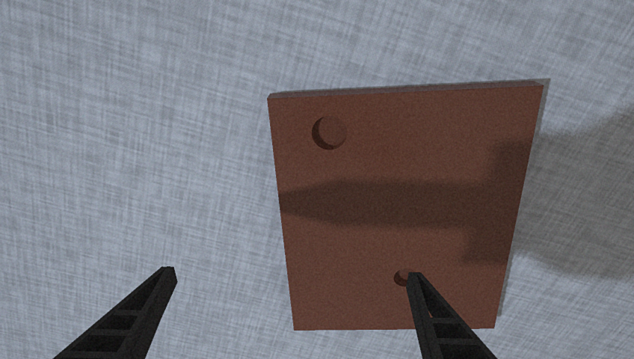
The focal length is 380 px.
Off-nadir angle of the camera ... 26°
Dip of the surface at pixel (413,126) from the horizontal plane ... 0°
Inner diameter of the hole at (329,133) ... 14 mm
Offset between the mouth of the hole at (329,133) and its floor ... 4 mm
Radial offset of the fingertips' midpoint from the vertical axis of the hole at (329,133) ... 38 mm
